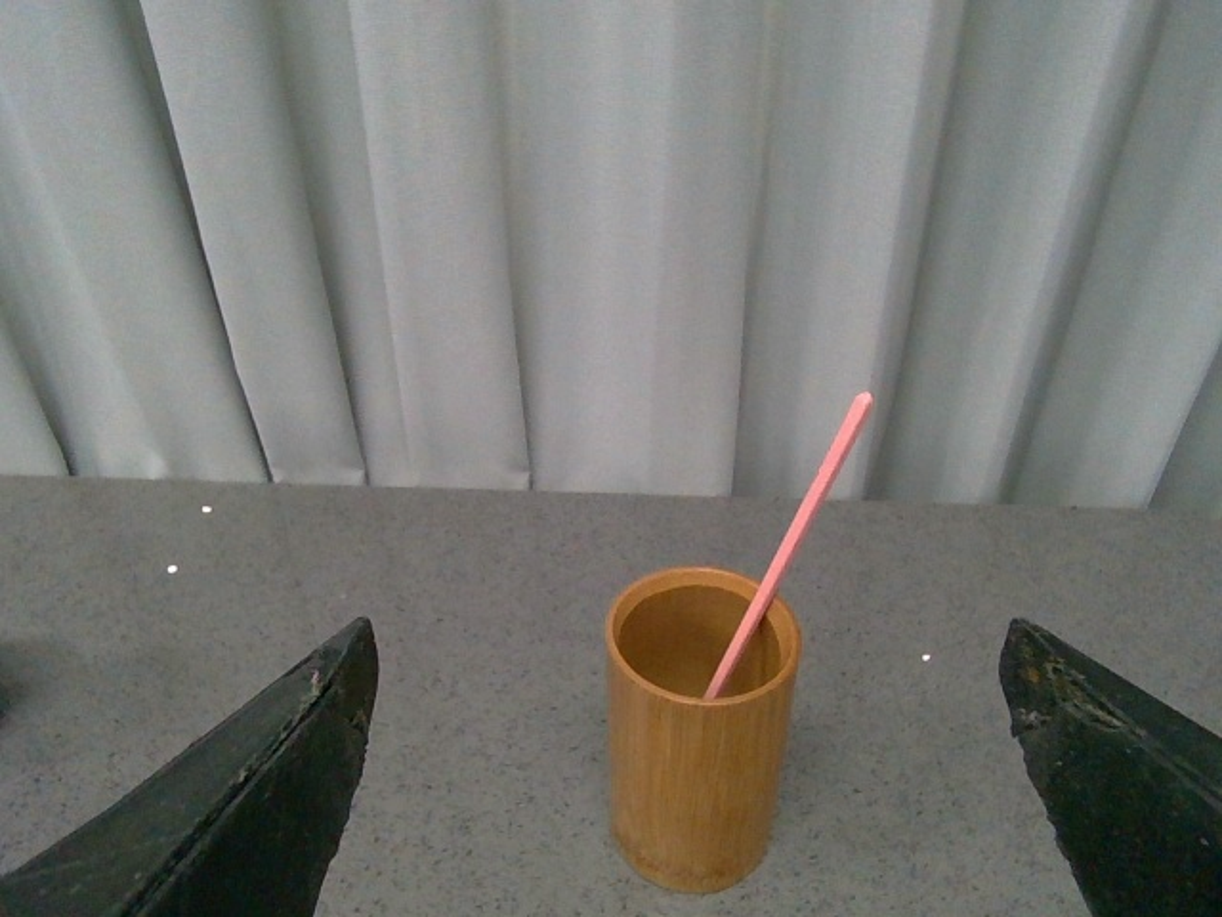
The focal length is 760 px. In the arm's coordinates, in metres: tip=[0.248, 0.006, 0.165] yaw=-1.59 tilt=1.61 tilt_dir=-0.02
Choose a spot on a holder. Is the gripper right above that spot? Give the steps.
Holder: pixel (701, 726)
Where the gripper would land: below the image
Error right in the image: about 0.020 m
Error up in the image: about 0.132 m
Image right, in the arm's axes = (cos(yaw), sin(yaw)) = (cos(-1.59), sin(-1.59)) = (-0.019, -1.000)
Image up, in the arm's axes = (-sin(yaw), cos(yaw)) = (1.000, -0.019)
Move = error right * image right + error up * image up = 0.020 * (-0.019, -1.000) + 0.132 * (1.000, -0.019) = (0.132, -0.023) m
Goal = tip + move = (0.248, 0.006) + (0.132, -0.023) = (0.380, -0.017) m
Distance to move = sqrt(0.132^2 + (-0.023)^2) = 0.134 m
Lined up (within 0.02 m)? 0.134 >= 0.02, so no
